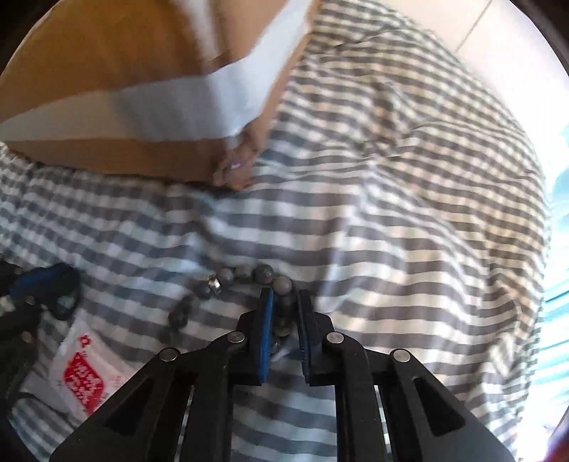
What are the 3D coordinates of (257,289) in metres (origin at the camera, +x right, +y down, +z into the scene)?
(-0.016, 0.032, 0.135)

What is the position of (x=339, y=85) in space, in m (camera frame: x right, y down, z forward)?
(0.062, -0.169, 0.193)

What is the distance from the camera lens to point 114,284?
12.4cm

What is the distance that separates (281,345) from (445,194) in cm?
22.5

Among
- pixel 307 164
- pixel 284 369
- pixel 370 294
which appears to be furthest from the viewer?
pixel 307 164

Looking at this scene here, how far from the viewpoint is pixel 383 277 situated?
0.143 meters

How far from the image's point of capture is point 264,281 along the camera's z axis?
0.421 ft

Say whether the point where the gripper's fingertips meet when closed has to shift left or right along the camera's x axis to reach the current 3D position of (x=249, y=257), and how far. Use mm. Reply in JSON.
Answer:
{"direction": "left", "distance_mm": 24}

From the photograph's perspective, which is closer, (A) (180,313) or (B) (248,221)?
(A) (180,313)

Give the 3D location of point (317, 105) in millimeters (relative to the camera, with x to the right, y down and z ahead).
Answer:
(35, -135, 192)

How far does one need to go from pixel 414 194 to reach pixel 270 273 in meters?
0.165

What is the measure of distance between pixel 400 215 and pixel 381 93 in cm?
14.4

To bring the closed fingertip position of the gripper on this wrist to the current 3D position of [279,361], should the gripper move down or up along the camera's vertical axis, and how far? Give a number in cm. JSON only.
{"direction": "down", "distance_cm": 3.6}

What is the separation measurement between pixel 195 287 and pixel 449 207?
0.256m

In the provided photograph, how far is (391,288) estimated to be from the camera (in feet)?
0.466

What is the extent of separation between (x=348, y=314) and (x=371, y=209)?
80mm

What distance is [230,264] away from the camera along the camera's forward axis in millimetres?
144

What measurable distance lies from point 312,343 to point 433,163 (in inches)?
9.09

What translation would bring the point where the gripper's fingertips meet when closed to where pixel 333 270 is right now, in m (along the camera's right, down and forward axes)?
(0.031, -0.016, 0.008)

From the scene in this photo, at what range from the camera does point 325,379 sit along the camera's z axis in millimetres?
64

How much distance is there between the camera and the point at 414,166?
19.4cm

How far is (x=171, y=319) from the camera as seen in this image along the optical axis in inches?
4.56

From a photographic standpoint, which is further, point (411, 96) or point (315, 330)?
point (411, 96)

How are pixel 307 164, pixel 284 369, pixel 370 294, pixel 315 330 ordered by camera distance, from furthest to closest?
1. pixel 307 164
2. pixel 370 294
3. pixel 284 369
4. pixel 315 330

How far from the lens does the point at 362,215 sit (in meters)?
0.153

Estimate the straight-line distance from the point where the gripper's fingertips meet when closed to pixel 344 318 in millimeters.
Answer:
42
